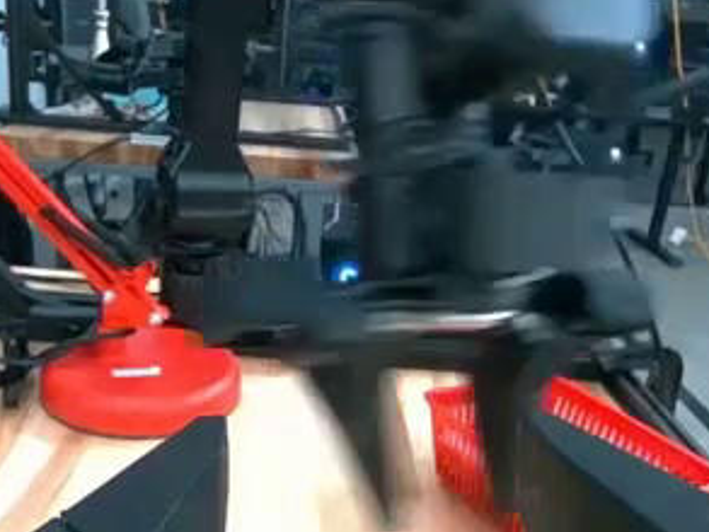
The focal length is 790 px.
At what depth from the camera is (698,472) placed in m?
0.464

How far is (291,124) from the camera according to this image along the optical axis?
1.783m

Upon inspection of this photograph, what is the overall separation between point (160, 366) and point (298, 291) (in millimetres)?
331

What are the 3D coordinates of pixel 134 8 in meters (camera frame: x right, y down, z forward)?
(-0.513, -0.597, 1.856)

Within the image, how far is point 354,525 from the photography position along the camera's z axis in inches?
17.92

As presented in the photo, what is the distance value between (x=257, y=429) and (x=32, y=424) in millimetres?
155

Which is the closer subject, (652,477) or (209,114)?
(652,477)

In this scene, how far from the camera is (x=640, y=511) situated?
74mm

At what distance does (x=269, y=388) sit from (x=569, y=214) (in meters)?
0.395

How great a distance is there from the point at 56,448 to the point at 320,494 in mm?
176

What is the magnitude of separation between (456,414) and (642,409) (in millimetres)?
193

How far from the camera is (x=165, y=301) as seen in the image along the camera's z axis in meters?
0.658

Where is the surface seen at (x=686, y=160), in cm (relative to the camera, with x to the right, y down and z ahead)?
(190.9, -60.0, 470.8)

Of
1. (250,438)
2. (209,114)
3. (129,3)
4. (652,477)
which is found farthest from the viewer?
(129,3)

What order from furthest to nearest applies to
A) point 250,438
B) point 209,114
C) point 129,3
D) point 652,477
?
1. point 129,3
2. point 209,114
3. point 250,438
4. point 652,477

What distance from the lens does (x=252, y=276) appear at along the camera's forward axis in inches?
10.57

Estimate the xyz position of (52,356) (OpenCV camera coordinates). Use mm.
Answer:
(-220, 66, 561)

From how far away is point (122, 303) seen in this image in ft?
1.868

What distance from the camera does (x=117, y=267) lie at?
0.569 meters

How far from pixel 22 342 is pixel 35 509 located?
21.3 centimetres

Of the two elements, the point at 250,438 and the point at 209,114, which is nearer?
the point at 250,438

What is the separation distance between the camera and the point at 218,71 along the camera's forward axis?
1.928ft

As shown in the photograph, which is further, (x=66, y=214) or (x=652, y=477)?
(x=66, y=214)
